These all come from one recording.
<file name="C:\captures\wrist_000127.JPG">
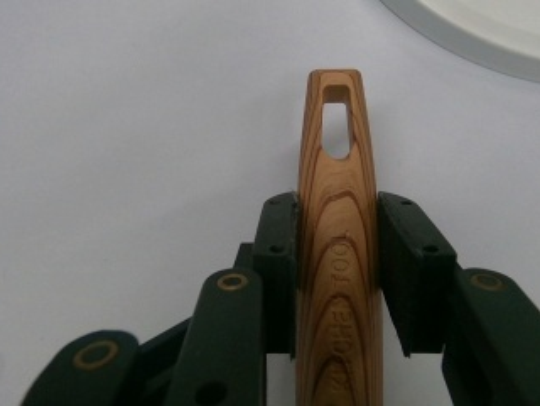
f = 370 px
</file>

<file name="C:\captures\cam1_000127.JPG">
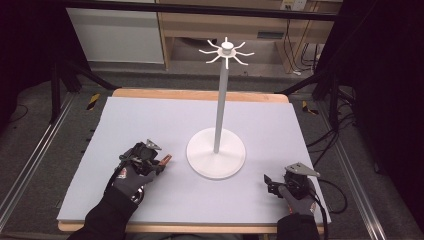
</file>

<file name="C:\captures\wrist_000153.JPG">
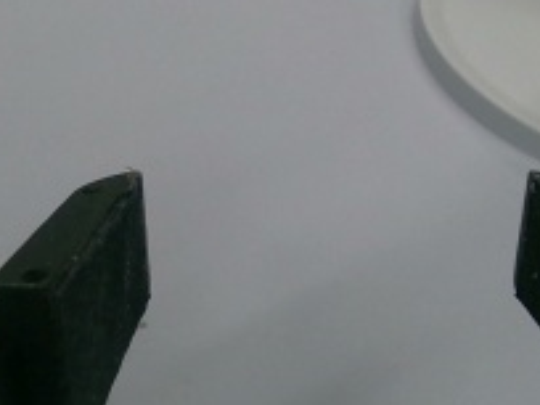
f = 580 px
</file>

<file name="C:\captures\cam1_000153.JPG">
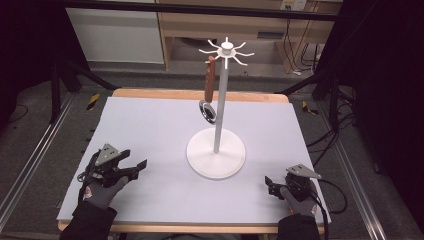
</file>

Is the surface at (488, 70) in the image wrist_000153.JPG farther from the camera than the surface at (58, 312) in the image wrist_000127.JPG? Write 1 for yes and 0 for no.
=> 1
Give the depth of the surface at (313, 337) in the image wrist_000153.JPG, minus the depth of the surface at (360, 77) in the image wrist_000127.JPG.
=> 3.1 inches.
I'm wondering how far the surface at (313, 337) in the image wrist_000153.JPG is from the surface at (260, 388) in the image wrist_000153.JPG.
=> Approx. 0.9 inches.
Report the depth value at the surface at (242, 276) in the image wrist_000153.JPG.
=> Approx. 7.6 inches.
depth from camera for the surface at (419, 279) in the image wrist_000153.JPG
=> Approx. 7.7 inches.
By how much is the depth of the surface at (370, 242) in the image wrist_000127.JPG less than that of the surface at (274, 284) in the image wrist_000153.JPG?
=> 4.1 inches.
